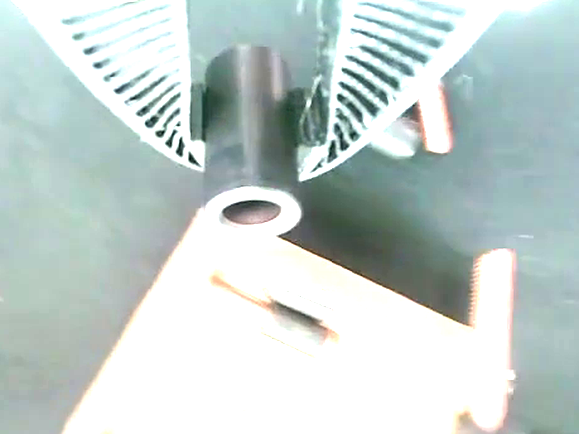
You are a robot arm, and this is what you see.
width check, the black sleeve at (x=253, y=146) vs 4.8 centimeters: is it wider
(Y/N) N.
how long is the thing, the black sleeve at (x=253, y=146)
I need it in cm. 4.3 centimeters.
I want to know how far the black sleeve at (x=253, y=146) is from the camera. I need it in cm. 11.5 centimeters.
